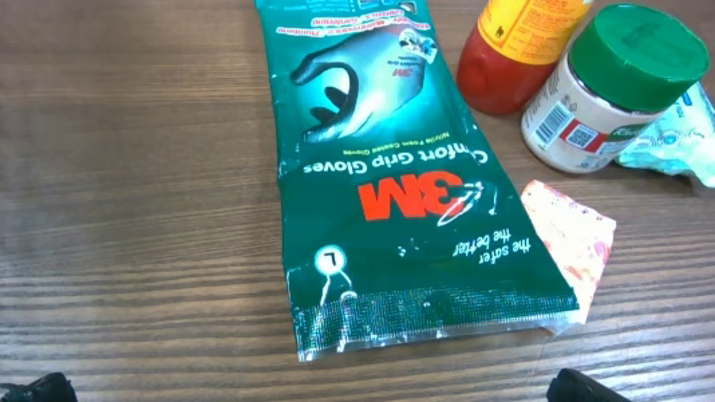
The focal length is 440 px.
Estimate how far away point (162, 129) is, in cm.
27.9
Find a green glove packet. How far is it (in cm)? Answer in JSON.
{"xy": [418, 261], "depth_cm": 22.0}
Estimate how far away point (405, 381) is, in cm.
22.0
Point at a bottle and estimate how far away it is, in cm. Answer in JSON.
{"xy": [635, 60], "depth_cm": 23.1}
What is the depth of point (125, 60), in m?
0.304
